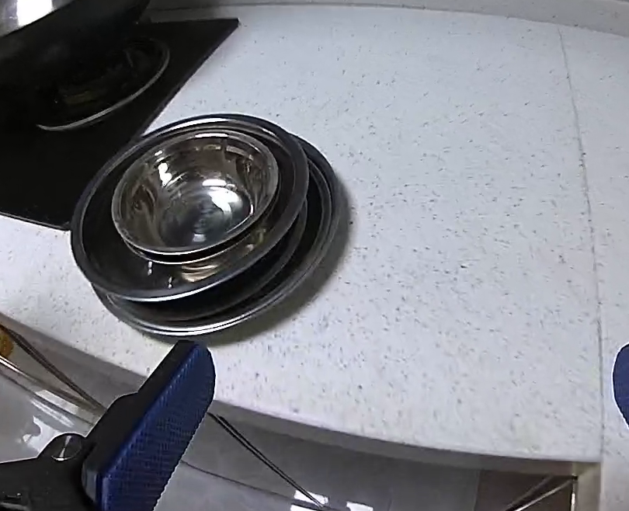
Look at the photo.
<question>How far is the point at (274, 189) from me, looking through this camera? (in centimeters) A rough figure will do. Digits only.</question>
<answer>32</answer>
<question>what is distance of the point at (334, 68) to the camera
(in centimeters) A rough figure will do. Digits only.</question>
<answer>48</answer>
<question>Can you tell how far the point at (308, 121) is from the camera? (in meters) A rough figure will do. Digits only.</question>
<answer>0.43</answer>
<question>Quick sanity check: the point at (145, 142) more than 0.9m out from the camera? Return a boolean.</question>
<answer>False</answer>
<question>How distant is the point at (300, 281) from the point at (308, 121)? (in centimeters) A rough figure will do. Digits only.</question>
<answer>19</answer>
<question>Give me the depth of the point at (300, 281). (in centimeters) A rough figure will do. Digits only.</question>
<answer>30</answer>
